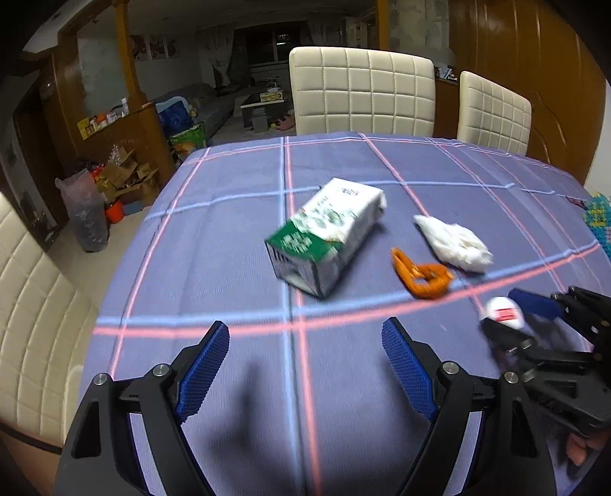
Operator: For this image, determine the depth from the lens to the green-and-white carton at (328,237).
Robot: 16.4 cm.
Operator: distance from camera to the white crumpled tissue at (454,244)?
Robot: 17.1 cm.
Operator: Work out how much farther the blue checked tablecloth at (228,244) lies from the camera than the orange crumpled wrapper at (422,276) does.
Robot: 4.7 cm.
